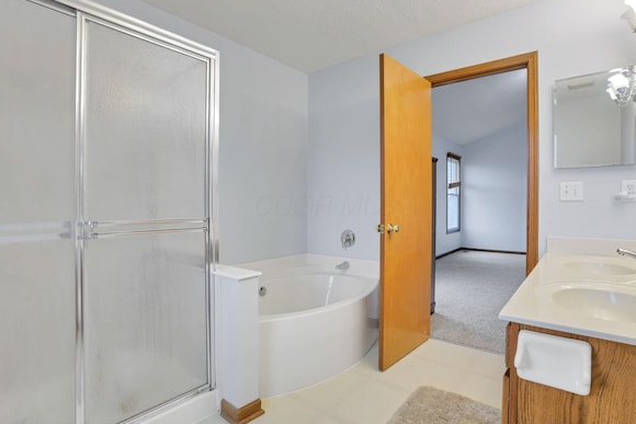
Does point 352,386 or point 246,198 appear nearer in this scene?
point 352,386

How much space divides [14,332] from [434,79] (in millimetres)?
2850

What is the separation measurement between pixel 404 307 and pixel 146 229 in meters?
1.76

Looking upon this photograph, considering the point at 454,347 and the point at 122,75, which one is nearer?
the point at 122,75

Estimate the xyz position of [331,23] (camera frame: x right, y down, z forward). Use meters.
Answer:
(0.10, -1.38, 2.37)

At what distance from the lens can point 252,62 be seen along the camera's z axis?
9.21 ft

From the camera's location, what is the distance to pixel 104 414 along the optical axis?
4.80 feet

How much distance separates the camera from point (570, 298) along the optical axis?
3.73ft

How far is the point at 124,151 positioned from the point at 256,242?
1.49m

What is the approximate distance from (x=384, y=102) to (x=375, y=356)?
1806 millimetres

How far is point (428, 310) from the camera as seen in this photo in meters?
2.77

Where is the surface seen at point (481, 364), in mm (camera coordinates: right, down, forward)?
(1128, 1044, 2262)

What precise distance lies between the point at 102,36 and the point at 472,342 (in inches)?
119

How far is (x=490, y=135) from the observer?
750cm

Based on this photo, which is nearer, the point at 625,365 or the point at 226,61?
the point at 625,365

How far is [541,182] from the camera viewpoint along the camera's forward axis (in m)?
2.07

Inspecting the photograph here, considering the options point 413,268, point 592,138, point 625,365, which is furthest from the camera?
point 413,268

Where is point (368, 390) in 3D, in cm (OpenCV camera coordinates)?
(31, 107, 199)

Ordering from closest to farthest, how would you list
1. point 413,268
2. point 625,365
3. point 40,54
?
point 625,365
point 40,54
point 413,268

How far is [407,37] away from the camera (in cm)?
259

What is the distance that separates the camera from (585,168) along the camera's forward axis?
1.92m

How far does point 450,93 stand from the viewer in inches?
180

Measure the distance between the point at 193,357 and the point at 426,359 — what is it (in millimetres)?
1573
